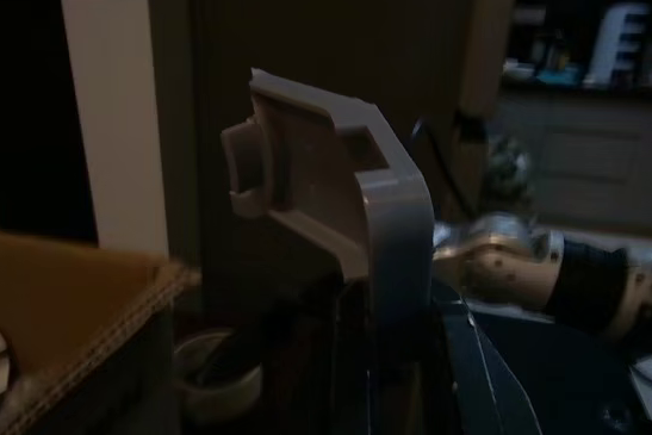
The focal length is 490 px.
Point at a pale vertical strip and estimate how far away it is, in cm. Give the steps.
Position in the image: (106, 25)
Opposite edges: (81, 125), (156, 119)
Apparent size = √((156 − 81)² + (125 − 119)²) = 75 px
Real size ≈ 13.0 cm
Depth = focal length × real size / apparent size = 490 × 13.0 / 75 = 84.9 cm
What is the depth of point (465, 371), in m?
0.074
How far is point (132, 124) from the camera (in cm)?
80.8
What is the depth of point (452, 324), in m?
0.082
